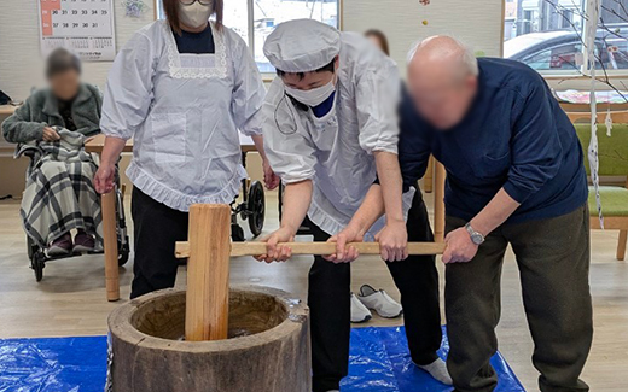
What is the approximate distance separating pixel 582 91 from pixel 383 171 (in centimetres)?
367

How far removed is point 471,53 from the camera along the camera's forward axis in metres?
0.72

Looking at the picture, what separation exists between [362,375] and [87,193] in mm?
1618

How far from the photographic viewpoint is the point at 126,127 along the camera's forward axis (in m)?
2.01

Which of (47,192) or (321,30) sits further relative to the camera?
(47,192)

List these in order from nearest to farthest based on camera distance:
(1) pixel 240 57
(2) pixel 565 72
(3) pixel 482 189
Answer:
(3) pixel 482 189 < (1) pixel 240 57 < (2) pixel 565 72

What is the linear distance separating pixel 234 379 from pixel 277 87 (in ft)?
2.41

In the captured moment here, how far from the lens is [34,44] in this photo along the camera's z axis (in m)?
0.44

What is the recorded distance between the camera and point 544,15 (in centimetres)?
79

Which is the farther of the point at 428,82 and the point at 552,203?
the point at 552,203

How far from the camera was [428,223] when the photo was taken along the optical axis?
6.97 ft

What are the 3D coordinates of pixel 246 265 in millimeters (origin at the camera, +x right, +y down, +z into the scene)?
(-340, 354, 3564)

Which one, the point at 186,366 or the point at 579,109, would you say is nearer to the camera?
the point at 186,366

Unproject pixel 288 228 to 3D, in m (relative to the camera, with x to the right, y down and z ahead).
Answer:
(-0.07, 0.08, 1.77)

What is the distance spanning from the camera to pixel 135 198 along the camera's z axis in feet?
7.22

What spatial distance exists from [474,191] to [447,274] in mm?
280

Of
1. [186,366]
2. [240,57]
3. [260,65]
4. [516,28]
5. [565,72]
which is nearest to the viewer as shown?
[516,28]

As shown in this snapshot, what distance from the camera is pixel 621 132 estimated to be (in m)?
3.75

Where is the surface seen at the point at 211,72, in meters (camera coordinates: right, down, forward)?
(-0.31, -0.37, 2.09)

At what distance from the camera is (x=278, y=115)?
5.96ft

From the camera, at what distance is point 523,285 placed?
1925mm

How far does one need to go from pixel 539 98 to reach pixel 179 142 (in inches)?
41.5

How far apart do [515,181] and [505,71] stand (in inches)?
9.9
